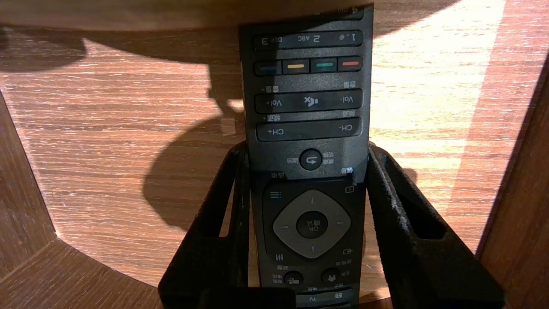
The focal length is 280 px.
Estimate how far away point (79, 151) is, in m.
0.147
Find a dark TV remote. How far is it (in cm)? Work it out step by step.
Pixel: (306, 55)
Endpoints: (249, 157), (367, 157)
Apparent size = 367 − 249 = 118 px
Real size ≈ 3.5 cm
Depth = focal length × real size ÷ apparent size = 280 × 3.5 ÷ 118 = 8.3 cm
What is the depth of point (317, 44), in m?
0.075
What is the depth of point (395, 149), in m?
0.128
